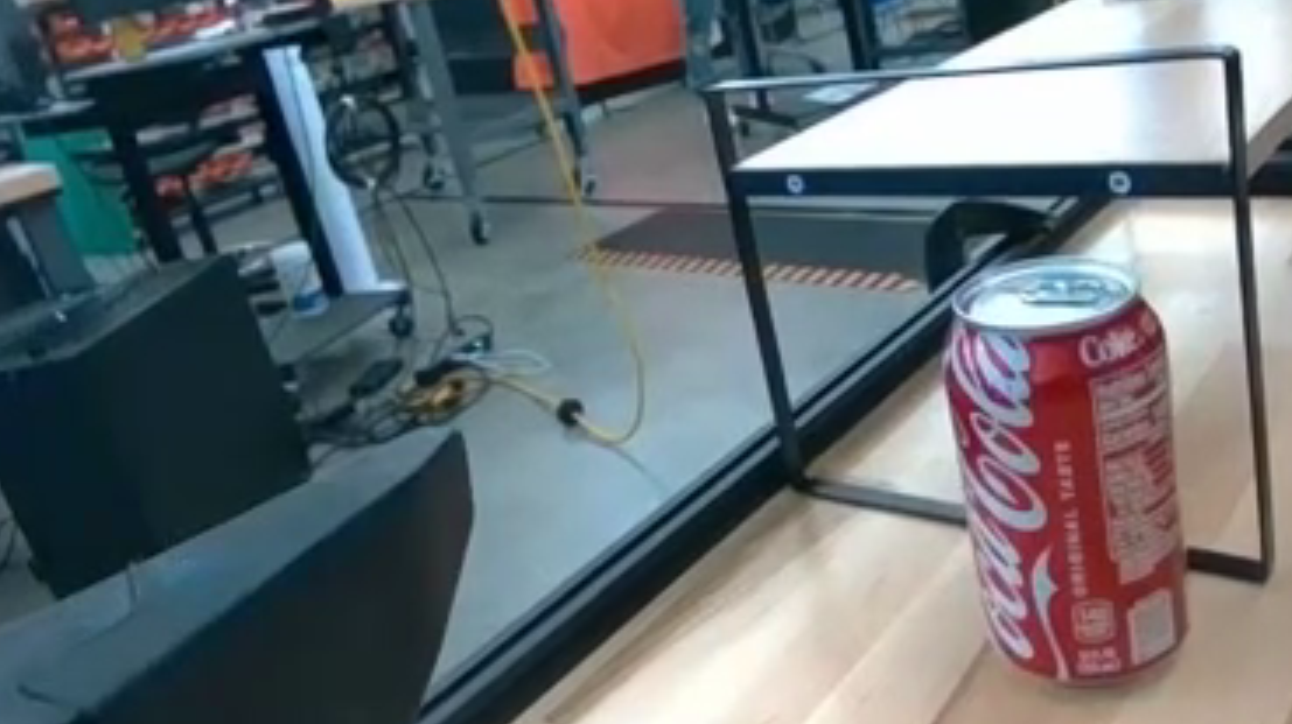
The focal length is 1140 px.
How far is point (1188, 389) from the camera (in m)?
0.511
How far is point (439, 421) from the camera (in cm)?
296.5
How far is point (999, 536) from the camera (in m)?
0.340
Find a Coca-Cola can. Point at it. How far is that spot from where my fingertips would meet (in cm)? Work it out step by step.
Where the fingertips would meet: pixel (899, 483), depth ≈ 11.0 cm
Coca-Cola can: pixel (1059, 389), depth ≈ 31.0 cm
Forward = object depth - fingertip depth = 31.0 - 11.0 = 20.0 cm
Right of the fingertips ≈ 6.2 cm
Down from the fingertips ≈ 1.0 cm
Straight-line distance = √(forward² + right² + down²) = √(20.0² + 6.2² + 1.0²) = 21.0 cm
